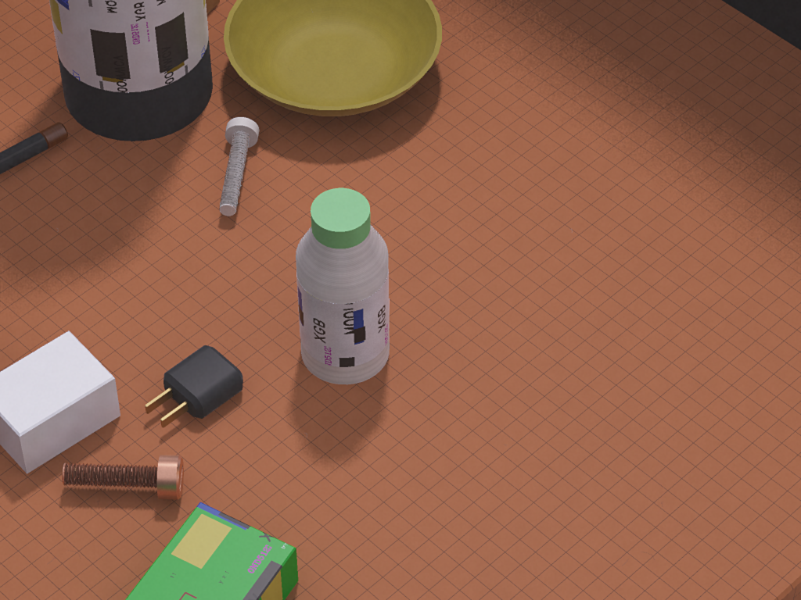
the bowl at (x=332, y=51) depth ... 1.47 meters.
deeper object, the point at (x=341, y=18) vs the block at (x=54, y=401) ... The point at (x=341, y=18).
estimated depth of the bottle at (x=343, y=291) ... 1.25 meters.
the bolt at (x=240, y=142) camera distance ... 1.41 meters.
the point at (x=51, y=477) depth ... 1.27 meters.
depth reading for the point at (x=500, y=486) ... 1.27 meters.
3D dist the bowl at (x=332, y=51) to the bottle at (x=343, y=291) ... 0.26 meters.
